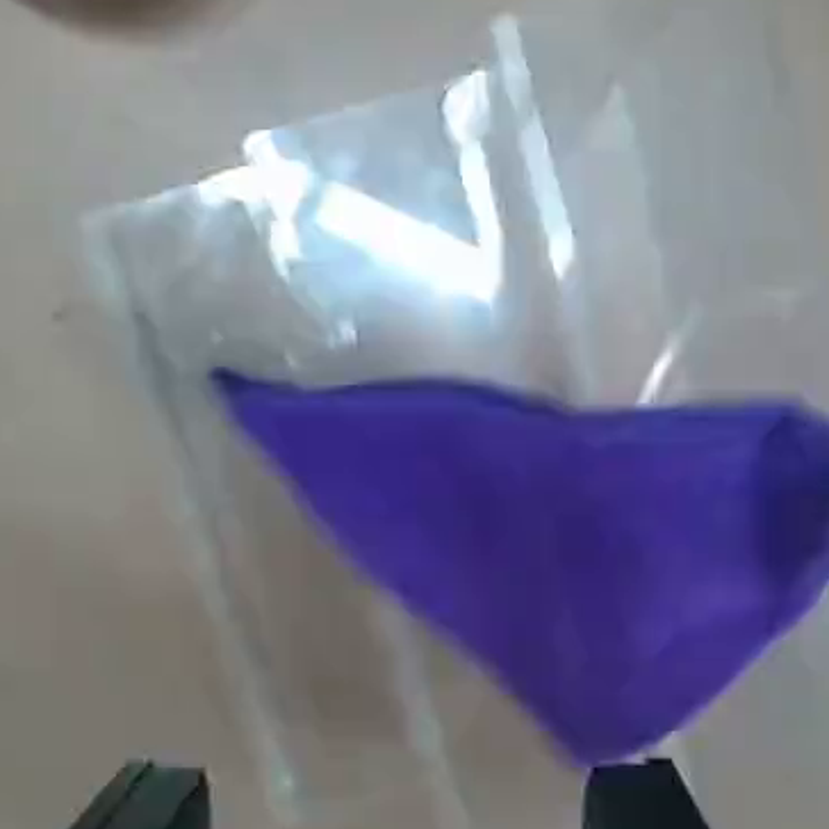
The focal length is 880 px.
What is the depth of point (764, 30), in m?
0.377
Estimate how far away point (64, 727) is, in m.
0.428
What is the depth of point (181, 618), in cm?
41.9
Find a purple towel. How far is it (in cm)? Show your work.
Pixel: (602, 529)
Edges: (677, 727), (698, 404)
Size in the image = sqrt((698 - 677)^2 + (727 - 404)^2) = 324 px
True size: about 10.3 cm
Distance from the camera = focal length * true size / size in the image = 880 * 10.3 / 324 = 28.0 cm
